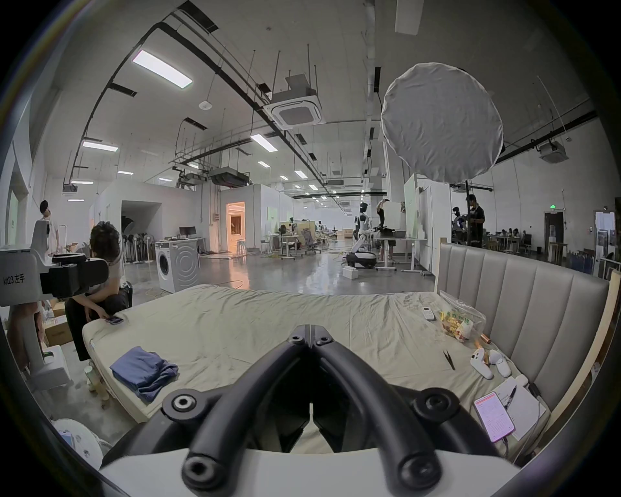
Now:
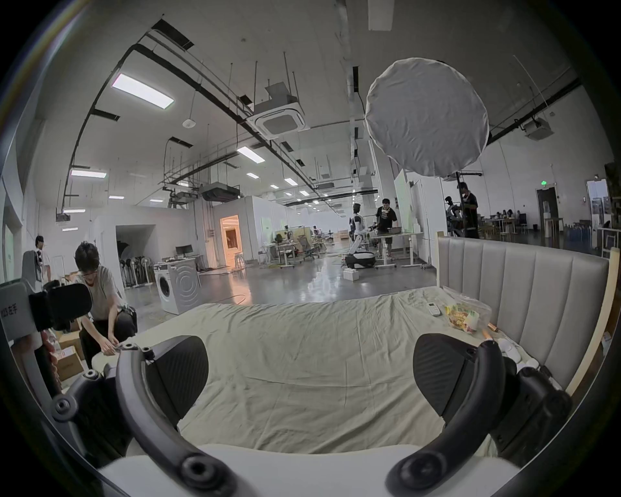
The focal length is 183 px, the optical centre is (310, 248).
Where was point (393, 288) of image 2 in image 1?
[391, 290]
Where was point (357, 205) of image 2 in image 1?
[364, 204]
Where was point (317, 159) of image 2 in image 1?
[329, 154]
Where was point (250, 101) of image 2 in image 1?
[269, 89]
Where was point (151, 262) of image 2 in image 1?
[153, 240]
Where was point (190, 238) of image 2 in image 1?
[194, 220]
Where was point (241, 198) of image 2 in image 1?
[249, 186]
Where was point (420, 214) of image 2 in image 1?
[426, 220]
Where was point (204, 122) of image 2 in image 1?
[220, 106]
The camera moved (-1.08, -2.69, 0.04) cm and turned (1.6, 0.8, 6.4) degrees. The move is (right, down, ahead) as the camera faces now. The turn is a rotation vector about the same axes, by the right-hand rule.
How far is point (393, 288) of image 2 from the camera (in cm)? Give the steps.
Same point in image 1: (391, 290)
Lens distortion: too large to triangulate
Estimated depth ~ 250.5 cm
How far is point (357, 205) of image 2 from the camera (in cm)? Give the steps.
Same point in image 1: (364, 204)
Lens distortion: small
With the camera's turn undone = (364, 204) rotated by (-1.6, -0.8, -6.4) degrees = (356, 204)
Parallax in x = 356 - 357 = -1 px, too small to triangulate
Estimated depth ~ 418.8 cm
